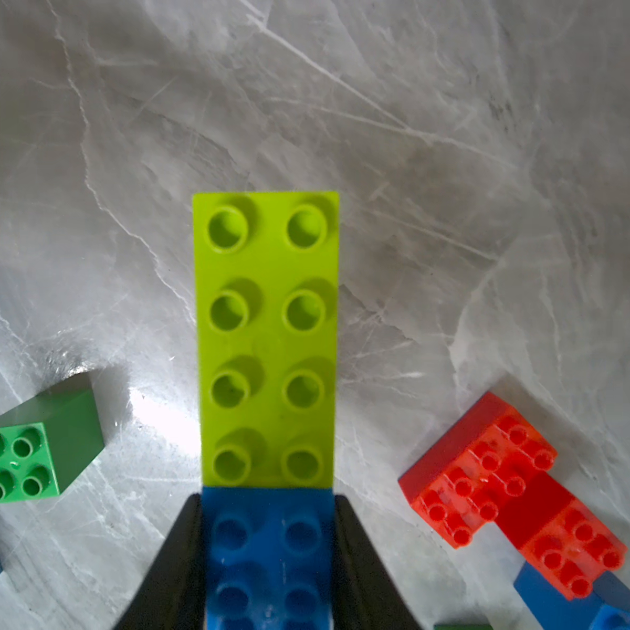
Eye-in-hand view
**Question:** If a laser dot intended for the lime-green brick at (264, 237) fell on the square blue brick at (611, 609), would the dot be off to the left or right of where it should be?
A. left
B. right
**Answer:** B

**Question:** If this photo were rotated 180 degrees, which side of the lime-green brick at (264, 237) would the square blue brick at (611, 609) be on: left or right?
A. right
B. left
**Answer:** B

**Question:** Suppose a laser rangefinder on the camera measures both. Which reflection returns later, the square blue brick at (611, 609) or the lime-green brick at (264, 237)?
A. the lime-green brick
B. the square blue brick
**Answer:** B

